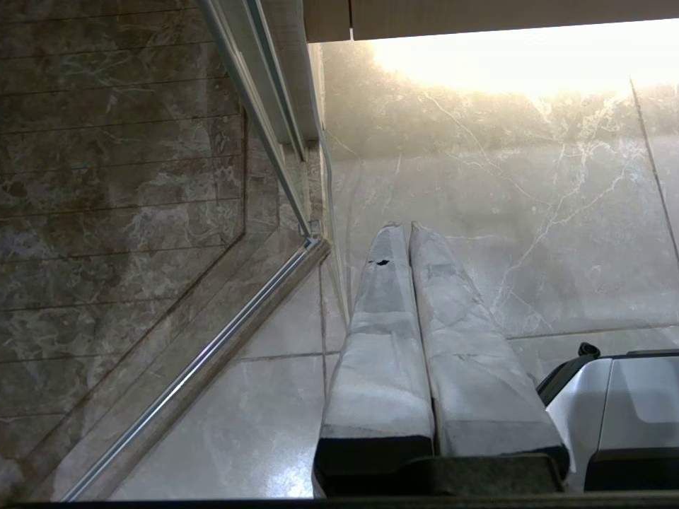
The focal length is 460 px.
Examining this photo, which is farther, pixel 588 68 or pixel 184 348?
pixel 588 68

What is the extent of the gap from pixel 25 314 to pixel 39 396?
123mm

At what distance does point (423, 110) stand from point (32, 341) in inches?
27.49

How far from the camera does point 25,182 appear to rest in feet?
2.525

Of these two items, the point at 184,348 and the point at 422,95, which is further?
the point at 422,95

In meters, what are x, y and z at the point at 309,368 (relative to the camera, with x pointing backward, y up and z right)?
(-0.677, -0.167, -0.044)

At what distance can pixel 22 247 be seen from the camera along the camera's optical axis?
0.736 metres

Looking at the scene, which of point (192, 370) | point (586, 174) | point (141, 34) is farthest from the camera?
point (141, 34)

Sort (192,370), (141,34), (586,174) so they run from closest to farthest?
(192,370) → (586,174) → (141,34)

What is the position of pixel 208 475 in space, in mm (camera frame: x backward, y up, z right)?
(-641, -304, -179)

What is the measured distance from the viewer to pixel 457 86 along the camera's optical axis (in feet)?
2.610

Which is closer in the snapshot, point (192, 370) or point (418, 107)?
point (192, 370)

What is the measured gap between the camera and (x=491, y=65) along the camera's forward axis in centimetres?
80.4

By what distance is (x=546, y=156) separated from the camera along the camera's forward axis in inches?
29.60

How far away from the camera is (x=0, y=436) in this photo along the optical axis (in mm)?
659

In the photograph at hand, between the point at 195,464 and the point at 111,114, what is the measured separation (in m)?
0.575

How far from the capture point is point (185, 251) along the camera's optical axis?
2.354 feet

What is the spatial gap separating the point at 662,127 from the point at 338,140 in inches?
21.56

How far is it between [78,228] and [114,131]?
174 mm

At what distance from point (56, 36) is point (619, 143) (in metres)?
0.994

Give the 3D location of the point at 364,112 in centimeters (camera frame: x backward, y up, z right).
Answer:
(-79.0, 24.2, 4.3)

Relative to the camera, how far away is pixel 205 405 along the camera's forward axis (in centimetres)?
66.9

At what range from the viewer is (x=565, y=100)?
77.7 cm
